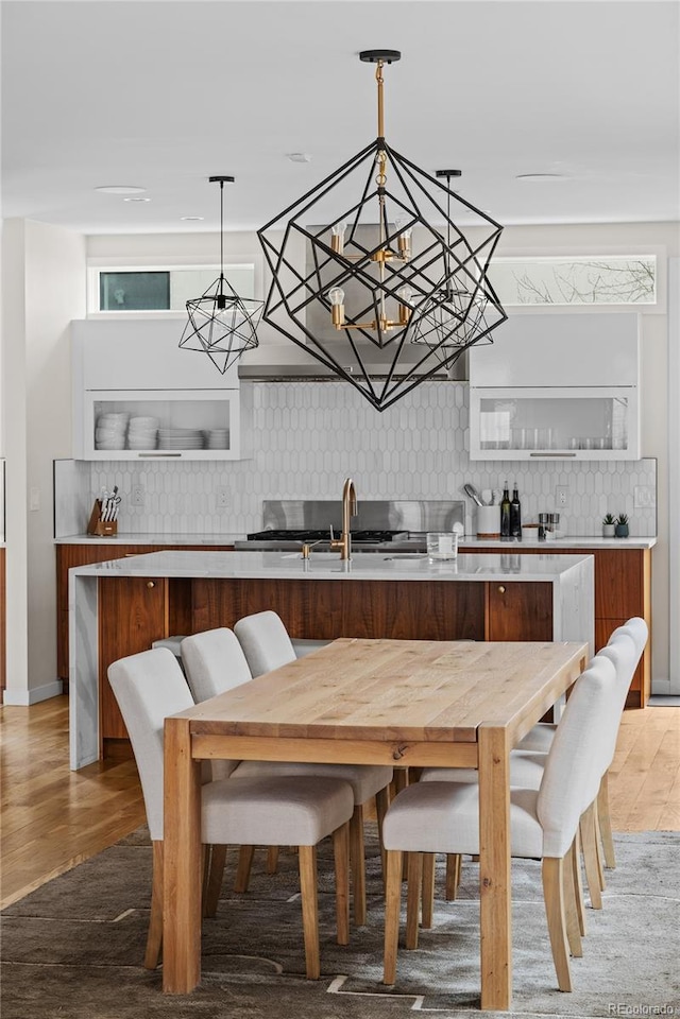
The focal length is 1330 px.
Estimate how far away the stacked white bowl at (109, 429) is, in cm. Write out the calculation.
Endpoints: (111, 412), (111, 450)
True size ~ 23.8 cm
Size in the image = 450 - 412 = 38 px
Distance from the camera = focal length * true size / size in the image = 1330 * 23.8 / 38 = 833.0 cm
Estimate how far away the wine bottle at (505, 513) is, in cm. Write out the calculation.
Endpoints: (505, 482), (505, 538)
True size ~ 33.6 cm
Size in the image = 538 - 482 = 56 px
Distance from the camera = focal length * true size / size in the image = 1330 * 33.6 / 56 = 798.0 cm
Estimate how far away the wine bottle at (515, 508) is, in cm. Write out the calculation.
Endpoints: (515, 483), (515, 539)
True size ~ 33.1 cm
Size in the image = 539 - 483 = 56 px
Distance from the camera = focal length * true size / size in the image = 1330 * 33.1 / 56 = 786.1 cm
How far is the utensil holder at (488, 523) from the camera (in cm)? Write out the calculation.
Endpoints: (488, 505), (488, 538)
True size ~ 19.6 cm
Size in the image = 538 - 505 = 33 px
Distance from the camera = focal length * true size / size in the image = 1330 * 19.6 / 33 = 789.9 cm
